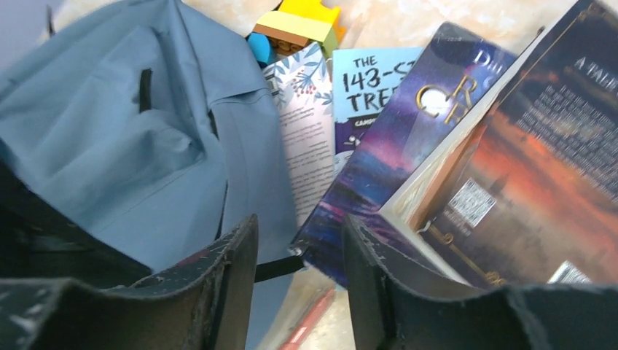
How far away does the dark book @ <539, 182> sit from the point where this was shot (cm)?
~18.9 cm
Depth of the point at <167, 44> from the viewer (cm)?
~33.9 cm
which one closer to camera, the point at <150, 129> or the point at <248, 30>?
The point at <150, 129>
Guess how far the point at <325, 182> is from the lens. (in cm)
~26.8 cm
